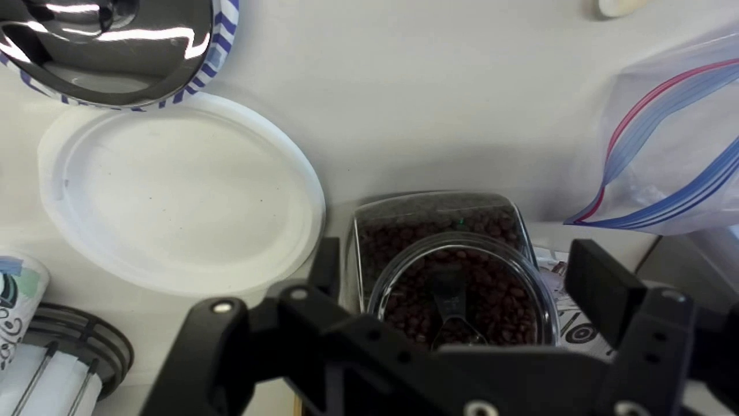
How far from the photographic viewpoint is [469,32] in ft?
1.004

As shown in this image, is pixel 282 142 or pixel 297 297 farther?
pixel 282 142

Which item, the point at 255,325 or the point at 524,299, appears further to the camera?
the point at 524,299

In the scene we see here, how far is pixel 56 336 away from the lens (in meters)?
0.427

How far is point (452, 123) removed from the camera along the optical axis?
0.351 metres

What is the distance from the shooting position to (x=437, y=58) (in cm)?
31.6

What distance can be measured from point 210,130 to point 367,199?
146 millimetres

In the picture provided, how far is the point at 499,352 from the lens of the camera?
96mm

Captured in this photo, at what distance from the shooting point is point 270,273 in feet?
1.366

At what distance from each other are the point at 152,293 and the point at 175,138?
200mm

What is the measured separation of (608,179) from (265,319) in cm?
31.2

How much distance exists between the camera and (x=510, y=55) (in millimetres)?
319

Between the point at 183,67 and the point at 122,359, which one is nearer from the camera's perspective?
the point at 183,67

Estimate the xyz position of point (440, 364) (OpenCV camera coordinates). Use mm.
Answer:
(13, 29, 80)

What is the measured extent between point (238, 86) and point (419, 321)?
0.713 feet

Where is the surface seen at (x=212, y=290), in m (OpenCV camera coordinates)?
(-0.160, 0.082, 0.425)

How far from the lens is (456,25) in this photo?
11.89 inches

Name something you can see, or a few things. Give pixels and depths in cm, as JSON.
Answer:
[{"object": "white plate", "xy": [185, 190], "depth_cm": 36.6}, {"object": "silver spoon", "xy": [451, 305], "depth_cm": 29.9}]
